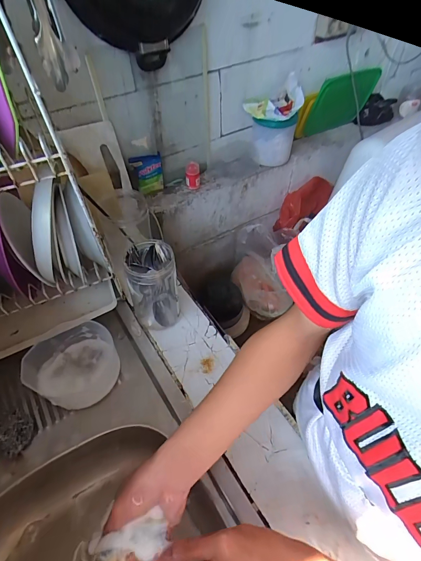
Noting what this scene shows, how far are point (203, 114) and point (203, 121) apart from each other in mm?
28

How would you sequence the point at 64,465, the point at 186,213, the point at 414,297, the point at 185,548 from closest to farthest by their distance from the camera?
the point at 414,297
the point at 185,548
the point at 64,465
the point at 186,213

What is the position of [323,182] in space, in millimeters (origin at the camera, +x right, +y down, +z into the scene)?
(449, -392, 1268)

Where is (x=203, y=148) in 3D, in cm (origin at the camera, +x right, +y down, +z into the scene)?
(-2.2, -43.6, 104.5)

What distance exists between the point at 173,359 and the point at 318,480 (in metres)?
0.30

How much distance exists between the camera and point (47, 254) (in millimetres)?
602

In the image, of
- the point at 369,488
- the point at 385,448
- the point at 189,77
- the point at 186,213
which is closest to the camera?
the point at 385,448

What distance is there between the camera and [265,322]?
106.0cm

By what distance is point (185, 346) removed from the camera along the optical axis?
24.60 inches

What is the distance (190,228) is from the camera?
1057mm

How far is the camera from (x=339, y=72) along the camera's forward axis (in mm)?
1161

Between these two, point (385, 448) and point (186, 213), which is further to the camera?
point (186, 213)

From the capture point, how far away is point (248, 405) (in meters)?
0.40

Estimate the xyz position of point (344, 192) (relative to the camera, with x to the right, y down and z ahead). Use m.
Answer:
(0.122, -0.080, 0.290)

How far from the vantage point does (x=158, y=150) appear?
0.93 m

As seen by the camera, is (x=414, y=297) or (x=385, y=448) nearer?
(x=414, y=297)

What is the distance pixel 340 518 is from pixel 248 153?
0.98m

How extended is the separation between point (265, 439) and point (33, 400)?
0.41 metres

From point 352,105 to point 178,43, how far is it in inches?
29.88

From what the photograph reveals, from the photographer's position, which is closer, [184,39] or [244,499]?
[244,499]

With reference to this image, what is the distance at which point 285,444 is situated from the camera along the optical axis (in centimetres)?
51.6

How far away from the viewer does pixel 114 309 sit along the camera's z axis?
63.6 cm

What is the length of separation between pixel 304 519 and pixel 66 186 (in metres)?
0.62
